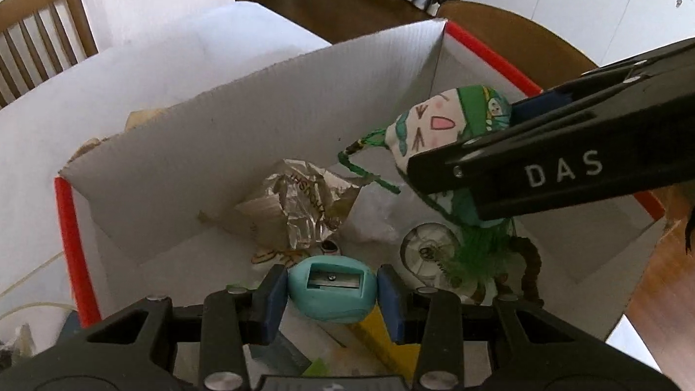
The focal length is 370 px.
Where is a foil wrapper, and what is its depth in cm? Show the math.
Pixel: (301, 203)
Edge pixels: (259, 244), (332, 172)
Span in pixels = √((332 - 259)² + (244 - 172)²) = 103 px
True span ≈ 5.9 cm
Depth = focal length · true span / span in pixels = 370 · 5.9 / 103 = 21.2 cm
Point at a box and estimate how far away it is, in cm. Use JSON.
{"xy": [140, 201], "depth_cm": 20.0}
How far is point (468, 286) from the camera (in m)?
0.20
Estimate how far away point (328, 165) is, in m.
0.29
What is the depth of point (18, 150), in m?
0.31
